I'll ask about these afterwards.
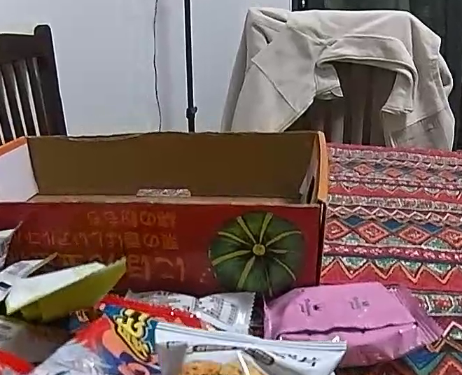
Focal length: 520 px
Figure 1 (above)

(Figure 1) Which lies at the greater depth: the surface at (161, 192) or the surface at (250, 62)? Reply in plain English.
That would be the surface at (250, 62).
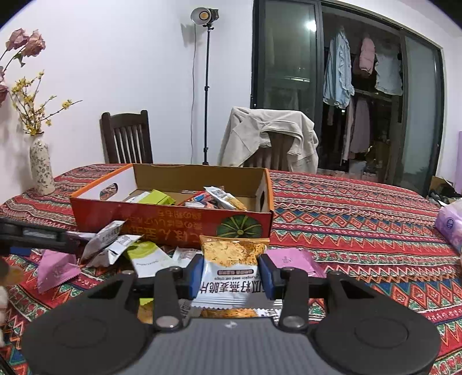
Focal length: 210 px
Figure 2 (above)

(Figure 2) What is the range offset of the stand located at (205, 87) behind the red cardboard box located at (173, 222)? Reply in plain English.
Depth difference is 1378 mm.
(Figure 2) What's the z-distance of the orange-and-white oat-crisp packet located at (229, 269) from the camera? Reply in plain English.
Depth: 127 mm.
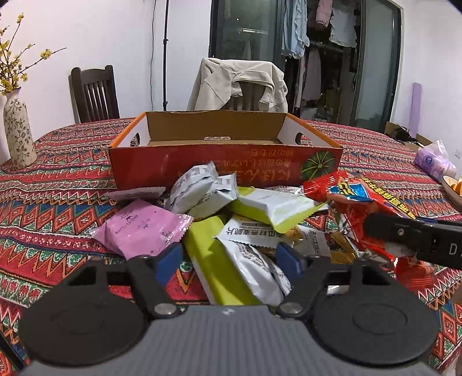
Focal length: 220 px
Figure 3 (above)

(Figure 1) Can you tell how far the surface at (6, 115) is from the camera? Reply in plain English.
It's roughly 1145 mm from the lens.
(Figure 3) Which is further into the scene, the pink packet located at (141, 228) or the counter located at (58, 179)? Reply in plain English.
It would be the counter.
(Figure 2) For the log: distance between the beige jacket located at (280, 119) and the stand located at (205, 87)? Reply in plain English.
Roughly 907 mm.
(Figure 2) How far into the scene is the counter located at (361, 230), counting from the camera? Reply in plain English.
Depth: 359 mm.
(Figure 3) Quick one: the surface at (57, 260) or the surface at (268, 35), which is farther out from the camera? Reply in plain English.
The surface at (268, 35) sits farther back.
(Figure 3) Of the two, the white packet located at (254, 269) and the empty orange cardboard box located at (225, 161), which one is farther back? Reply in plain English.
The empty orange cardboard box, I'd say.
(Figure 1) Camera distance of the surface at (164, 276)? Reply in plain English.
Roughly 330 mm from the viewpoint.
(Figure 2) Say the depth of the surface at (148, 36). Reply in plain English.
Its depth is about 988 mm.
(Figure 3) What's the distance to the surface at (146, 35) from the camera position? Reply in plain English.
1287 mm.
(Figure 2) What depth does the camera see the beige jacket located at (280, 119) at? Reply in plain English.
Roughly 1133 mm from the viewpoint.
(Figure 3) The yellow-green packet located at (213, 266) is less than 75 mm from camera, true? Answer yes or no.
No
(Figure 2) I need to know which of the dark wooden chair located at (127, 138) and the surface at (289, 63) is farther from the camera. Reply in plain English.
I'd go with the surface at (289, 63).
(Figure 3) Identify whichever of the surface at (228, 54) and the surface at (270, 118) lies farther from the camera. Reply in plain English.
The surface at (228, 54).
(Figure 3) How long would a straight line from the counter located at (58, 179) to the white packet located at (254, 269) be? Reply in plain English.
roughly 375 mm
